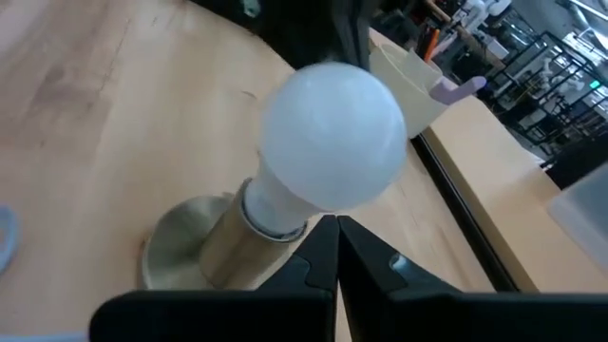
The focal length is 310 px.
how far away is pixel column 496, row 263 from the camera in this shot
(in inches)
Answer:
14.8 inches
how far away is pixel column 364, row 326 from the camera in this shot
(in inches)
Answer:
2.7 inches
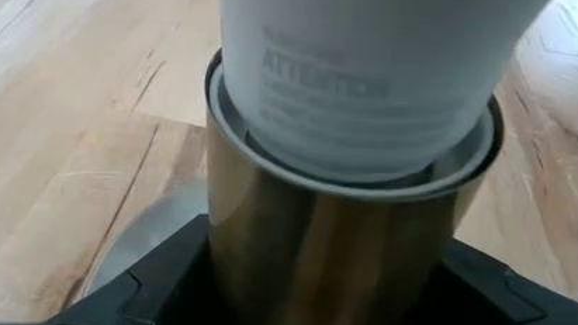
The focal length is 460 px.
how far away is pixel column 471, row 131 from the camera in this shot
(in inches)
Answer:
2.6 inches
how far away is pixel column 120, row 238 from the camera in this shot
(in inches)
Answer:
5.1 inches
